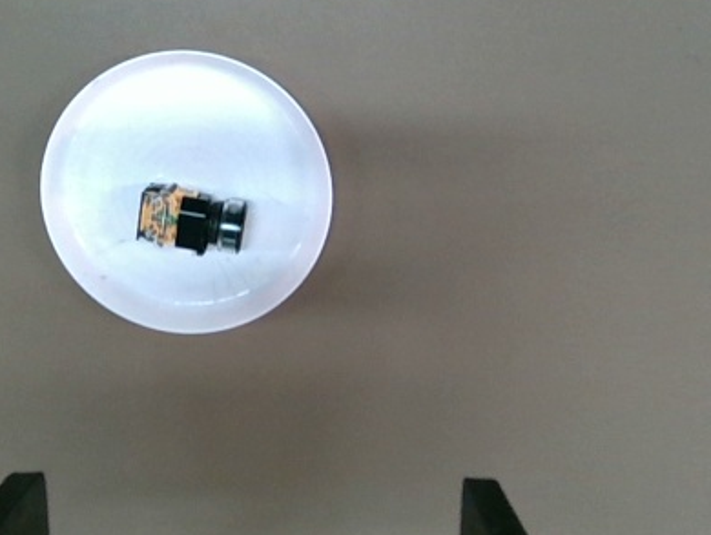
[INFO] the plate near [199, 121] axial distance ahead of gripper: 304mm
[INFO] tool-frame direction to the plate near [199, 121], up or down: Up
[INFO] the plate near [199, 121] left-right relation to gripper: Left
